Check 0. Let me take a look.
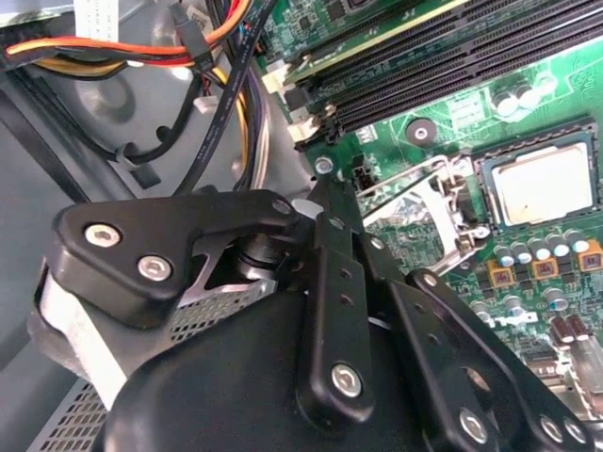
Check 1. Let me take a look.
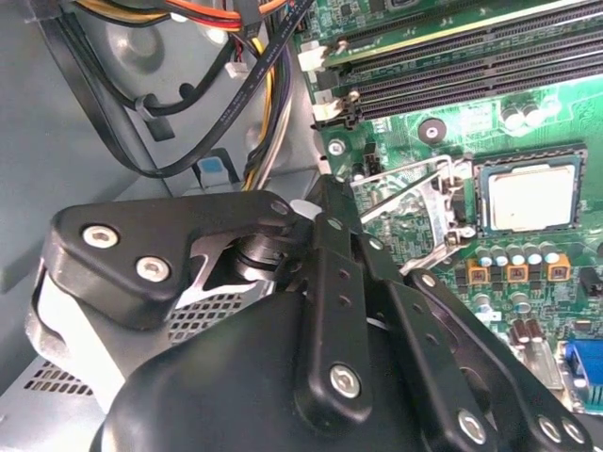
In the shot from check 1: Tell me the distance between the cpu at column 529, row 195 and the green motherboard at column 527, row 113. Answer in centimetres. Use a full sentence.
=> The distance of the cpu at column 529, row 195 from the green motherboard at column 527, row 113 is about 3.8 centimeters.
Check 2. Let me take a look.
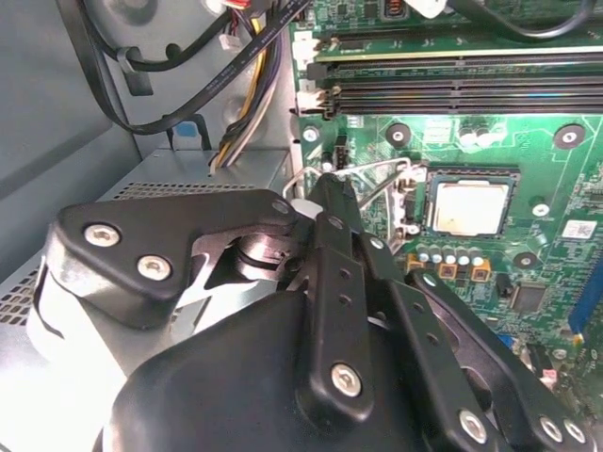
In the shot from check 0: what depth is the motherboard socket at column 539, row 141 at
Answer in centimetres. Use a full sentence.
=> The depth of the motherboard socket at column 539, row 141 is 14.3 centimeters.
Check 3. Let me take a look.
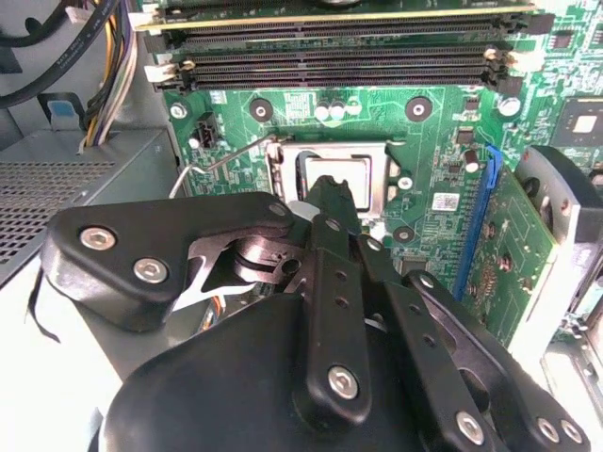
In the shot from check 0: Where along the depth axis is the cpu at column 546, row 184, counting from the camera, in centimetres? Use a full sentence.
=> From the lens, the cpu at column 546, row 184 is about 14.8 centimeters away.
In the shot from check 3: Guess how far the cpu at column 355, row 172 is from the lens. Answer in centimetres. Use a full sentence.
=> The camera depth at the cpu at column 355, row 172 is 19.0 centimeters.
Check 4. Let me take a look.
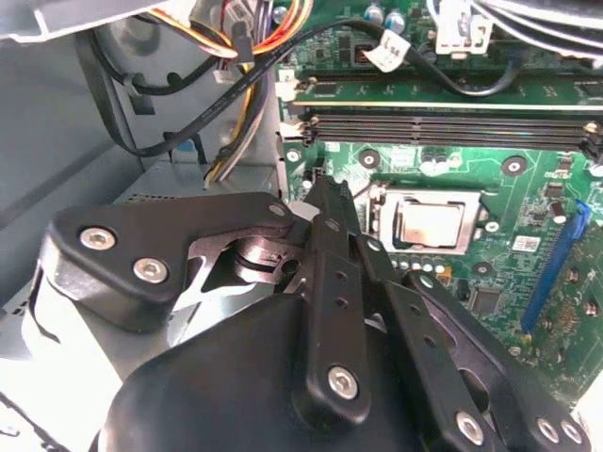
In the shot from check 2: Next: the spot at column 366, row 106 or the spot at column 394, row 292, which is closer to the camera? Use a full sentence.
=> Between the spot at column 366, row 106 and the spot at column 394, row 292, the lens is nearest to the spot at column 394, row 292.
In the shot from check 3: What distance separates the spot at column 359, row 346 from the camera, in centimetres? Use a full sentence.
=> In camera coordinates, the spot at column 359, row 346 has a depth of 7.2 centimeters.
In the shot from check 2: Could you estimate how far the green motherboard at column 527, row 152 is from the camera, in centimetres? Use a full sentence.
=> The camera's distance to the green motherboard at column 527, row 152 comes out to 17.4 centimeters.
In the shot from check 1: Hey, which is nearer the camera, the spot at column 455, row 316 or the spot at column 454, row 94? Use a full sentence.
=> Between the spot at column 455, row 316 and the spot at column 454, row 94, the one more in the foreground is the spot at column 455, row 316.
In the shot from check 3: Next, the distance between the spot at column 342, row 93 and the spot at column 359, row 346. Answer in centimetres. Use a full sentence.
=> The actual distance between the spot at column 342, row 93 and the spot at column 359, row 346 is close to 13.2 centimeters.
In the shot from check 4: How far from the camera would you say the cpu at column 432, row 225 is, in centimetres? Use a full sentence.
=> The camera is separated from the cpu at column 432, row 225 by 21.9 centimeters.
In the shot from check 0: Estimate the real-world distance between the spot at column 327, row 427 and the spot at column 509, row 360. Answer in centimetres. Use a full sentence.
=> Between the spot at column 327, row 427 and the spot at column 509, row 360, the distance is 5.9 centimeters.
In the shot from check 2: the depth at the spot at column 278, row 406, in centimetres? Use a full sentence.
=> As far as I can tell, the spot at column 278, row 406 is 6.1 centimeters from the camera.
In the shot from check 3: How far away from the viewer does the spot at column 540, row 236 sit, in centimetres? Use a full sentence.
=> Looking through the camera, the spot at column 540, row 236 is about 13.0 centimeters away.
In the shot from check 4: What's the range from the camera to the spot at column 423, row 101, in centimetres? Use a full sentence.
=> The camera depth at the spot at column 423, row 101 is 15.1 centimeters.
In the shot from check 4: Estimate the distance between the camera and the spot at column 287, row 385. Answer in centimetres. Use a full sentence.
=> From where the picture was taken, the spot at column 287, row 385 is about 6.7 centimeters away.
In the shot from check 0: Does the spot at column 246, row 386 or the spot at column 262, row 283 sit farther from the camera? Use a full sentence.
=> Comparing the spot at column 246, row 386 with the spot at column 262, row 283, the object at greater depth is the spot at column 262, row 283.
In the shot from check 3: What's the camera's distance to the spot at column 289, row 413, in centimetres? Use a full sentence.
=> Measured from the camera, the spot at column 289, row 413 is 6.2 centimeters away.
